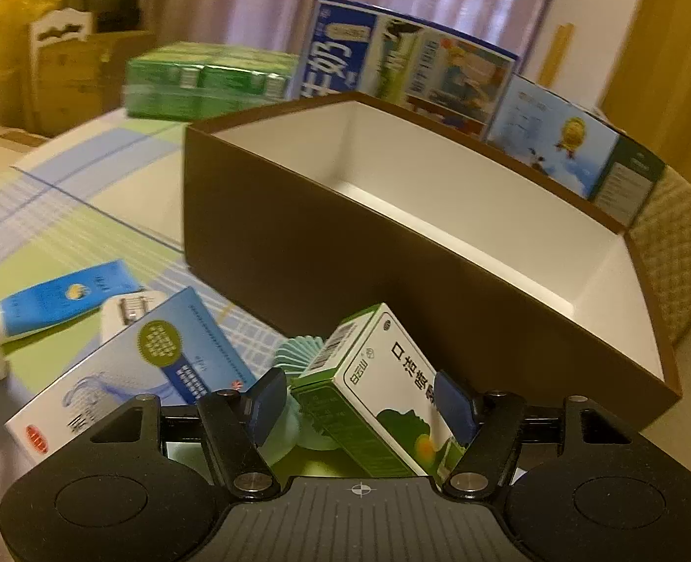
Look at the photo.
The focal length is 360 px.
**Question:** Compute the depth of the spot at (411, 401) in camera coordinates.
**Answer:** 16.2 centimeters

**Question:** Would you say the spot at (189, 418) sits under 20 centimeters away from the camera? Yes or no?
**Answer:** yes

**Question:** Estimate depth: the spot at (426, 35).
**Answer:** 38.4 centimeters

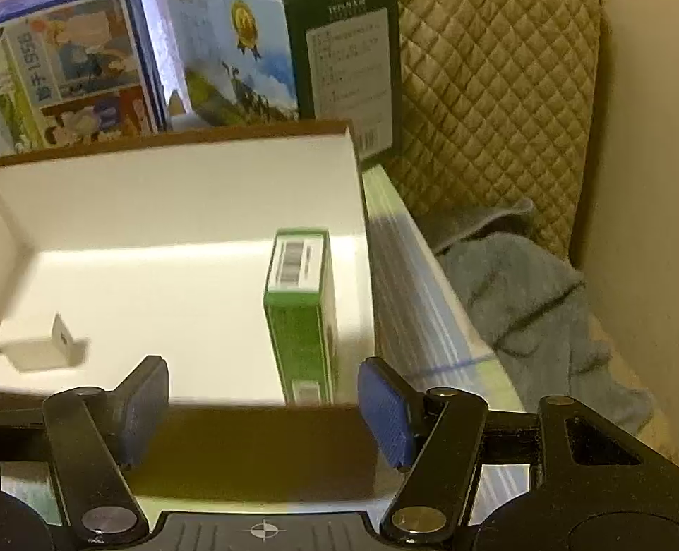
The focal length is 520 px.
**Question:** Compute the depth of the spot at (353, 407) in camera coordinates.
**Answer:** 21.5 centimeters

**Question:** Would you say the spot at (298, 332) sits under 20 centimeters away from the camera? Yes or no?
**Answer:** no

**Question:** Estimate depth: the spot at (111, 28).
**Answer:** 41.9 centimeters

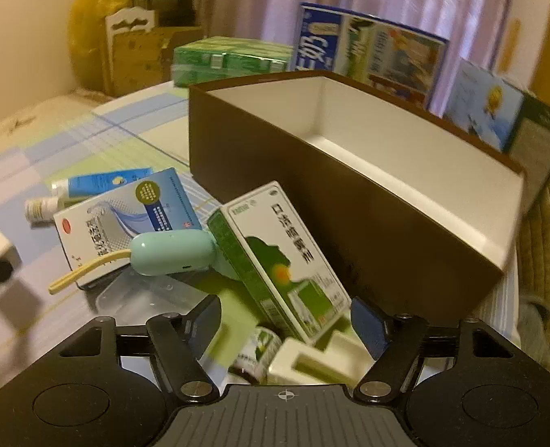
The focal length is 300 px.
**Question:** Compute the depth of the spot at (386, 355) in camera coordinates.
**Answer:** 6.9 centimeters

**Question:** Would you say the spot at (159, 254) sits under 12 centimeters away from the camera? Yes or no?
**Answer:** no

**Question:** Estimate depth: the spot at (83, 95).
**Answer:** 133.1 centimeters

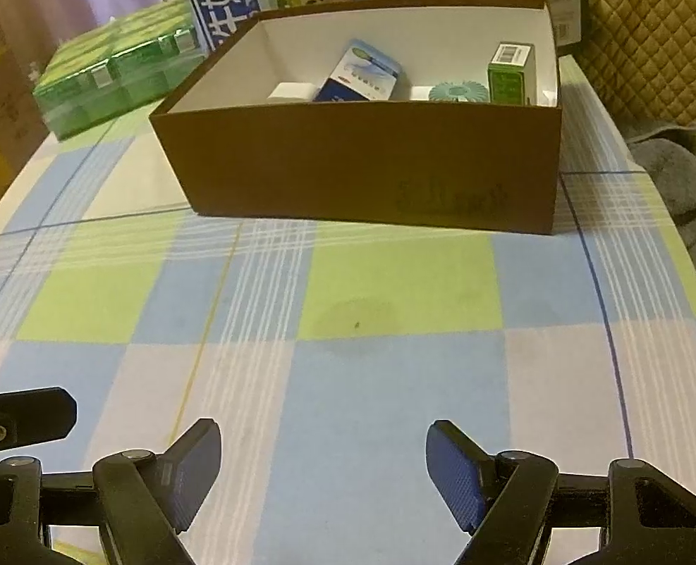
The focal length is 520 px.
**Question:** Compute the depth of the spot at (514, 162) in camera coordinates.
**Answer:** 36.2 centimeters

**Question:** Would you say the spot at (245, 486) sits under 40 centimeters away from the camera? Yes or no?
**Answer:** yes

**Question:** Estimate depth: the spot at (64, 371).
**Answer:** 40.0 centimeters

